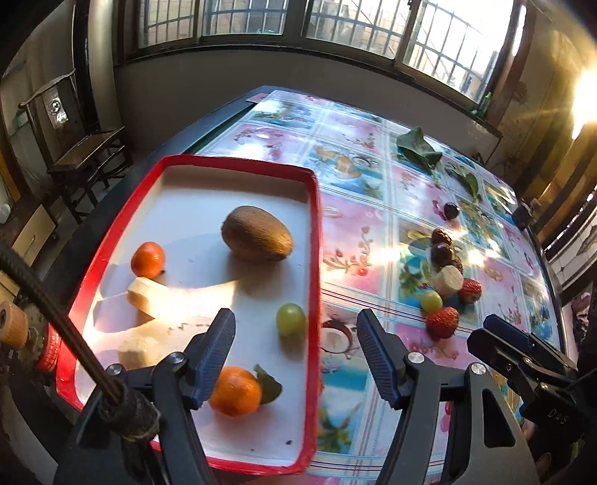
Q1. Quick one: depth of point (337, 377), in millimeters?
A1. 157 millimeters.

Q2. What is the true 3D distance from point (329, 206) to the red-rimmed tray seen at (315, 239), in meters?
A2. 0.082 meters.

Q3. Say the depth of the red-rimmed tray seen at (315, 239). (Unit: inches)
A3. 8.0 inches.

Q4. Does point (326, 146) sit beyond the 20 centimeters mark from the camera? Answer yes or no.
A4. Yes.

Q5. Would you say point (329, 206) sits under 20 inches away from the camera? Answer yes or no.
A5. Yes.

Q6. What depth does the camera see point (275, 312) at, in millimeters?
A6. 179 millimeters.

